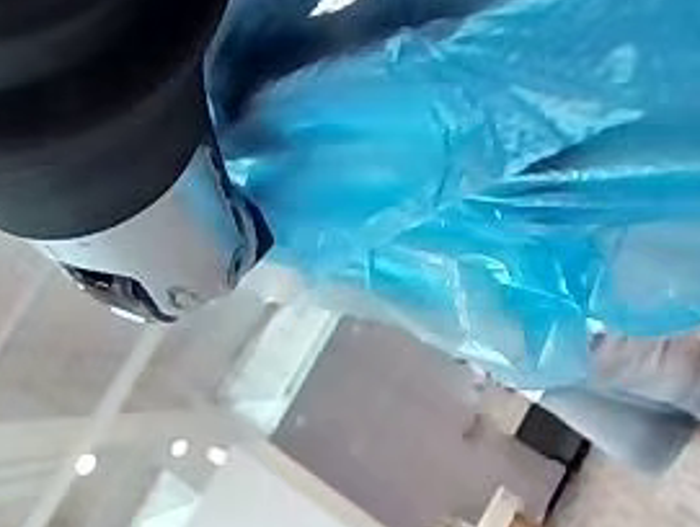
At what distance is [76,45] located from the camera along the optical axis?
9.6 centimetres

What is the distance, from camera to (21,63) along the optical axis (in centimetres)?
9.5

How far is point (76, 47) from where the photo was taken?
0.317 ft

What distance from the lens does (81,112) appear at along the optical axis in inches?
4.16

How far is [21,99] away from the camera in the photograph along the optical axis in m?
0.10
